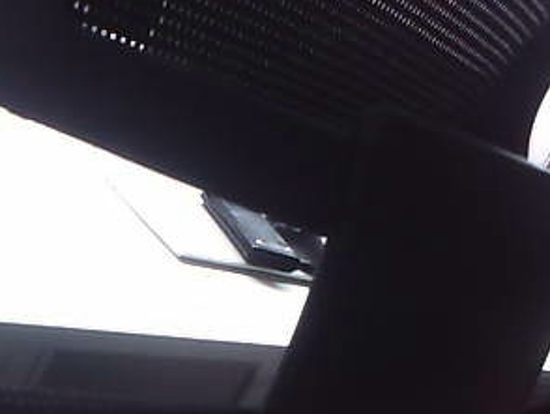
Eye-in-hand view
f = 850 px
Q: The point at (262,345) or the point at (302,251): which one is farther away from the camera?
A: point at (302,251)
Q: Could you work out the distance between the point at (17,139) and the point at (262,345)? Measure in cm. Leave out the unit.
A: 47.5
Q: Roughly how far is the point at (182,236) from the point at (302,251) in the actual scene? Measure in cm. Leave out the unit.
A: 17.9
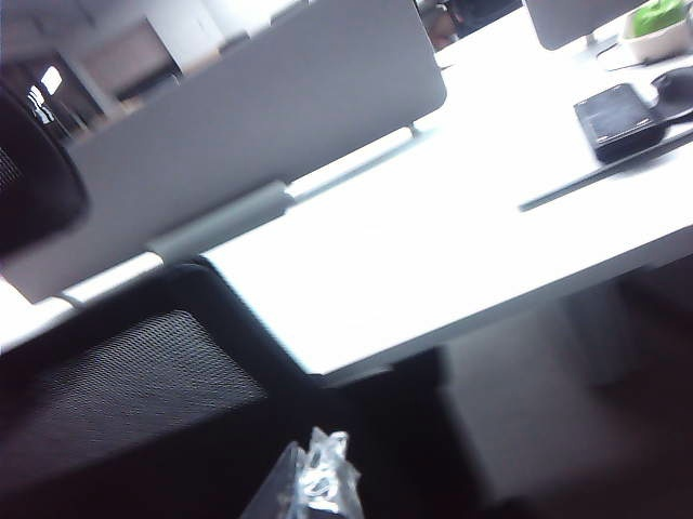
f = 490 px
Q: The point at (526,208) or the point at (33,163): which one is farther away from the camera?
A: point at (526,208)
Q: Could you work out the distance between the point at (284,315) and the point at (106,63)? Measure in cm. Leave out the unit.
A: 607.9
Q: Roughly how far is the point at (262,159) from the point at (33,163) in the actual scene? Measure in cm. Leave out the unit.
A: 80.9
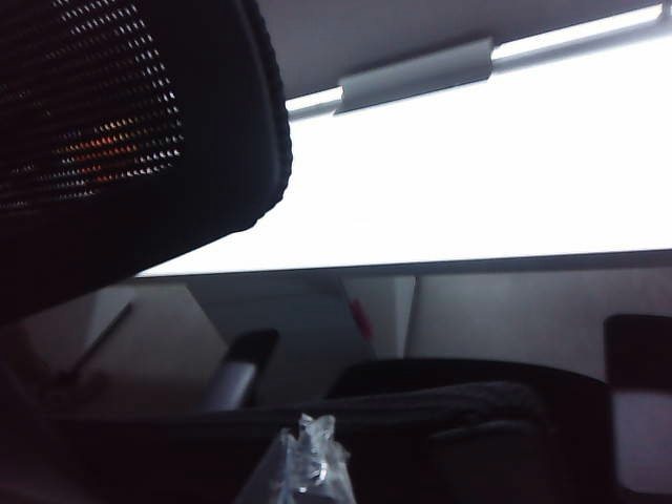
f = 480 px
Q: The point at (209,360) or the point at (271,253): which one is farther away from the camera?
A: point at (209,360)
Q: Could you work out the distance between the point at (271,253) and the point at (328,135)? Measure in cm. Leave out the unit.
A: 43.7
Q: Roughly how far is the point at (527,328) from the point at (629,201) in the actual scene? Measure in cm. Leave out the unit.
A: 92.2
